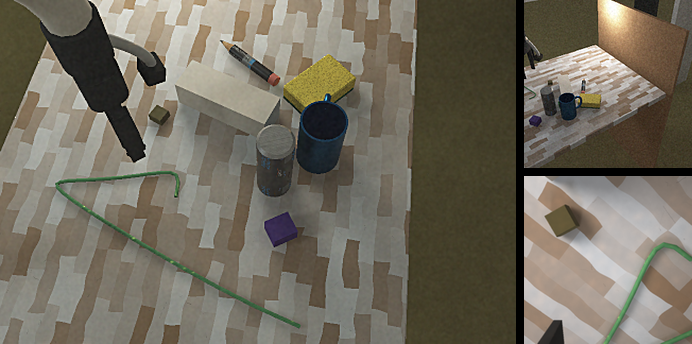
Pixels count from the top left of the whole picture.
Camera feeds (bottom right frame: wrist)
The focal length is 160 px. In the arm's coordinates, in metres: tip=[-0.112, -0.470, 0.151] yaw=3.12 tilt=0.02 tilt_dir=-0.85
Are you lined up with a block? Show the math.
Block: pixel (562, 221)
Going straight down, the gripper lands at: (622, 279)
Error right in the picture ≈ -0.061 m
Error up in the picture ≈ 0.068 m
Picture right, in the arm's axes = (cos(yaw), sin(yaw)) = (cos(3.12), sin(3.12)) = (-1.000, 0.022)
Picture up, in the arm's axes = (-sin(yaw), cos(yaw)) = (-0.022, -1.000)
Move = error right × picture right + error up × picture up = -0.061 × (-1.000, 0.022) + 0.068 × (-0.022, -1.000) = (0.060, -0.069) m
Target = tip + move = (-0.112, -0.470) + (0.060, -0.069) = (-0.052, -0.539) m
Distance to move = √(0.060² + (-0.069)²) = 0.091 m
Lined up (within 0.02 m)? 0.091 ≥ 0.02, so no
